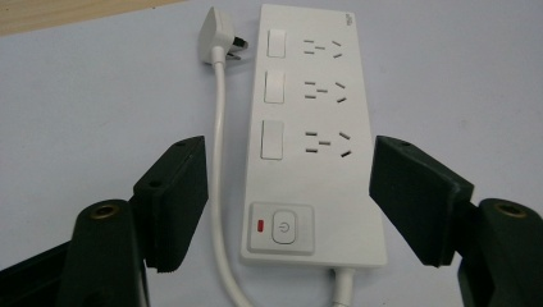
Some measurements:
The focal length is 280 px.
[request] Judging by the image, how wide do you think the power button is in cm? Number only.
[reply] 1.3
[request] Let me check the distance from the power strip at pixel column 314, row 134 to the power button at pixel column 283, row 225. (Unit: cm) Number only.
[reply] 6.6
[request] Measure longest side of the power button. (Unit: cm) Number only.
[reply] 1.8
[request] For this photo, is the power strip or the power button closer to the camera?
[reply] power button
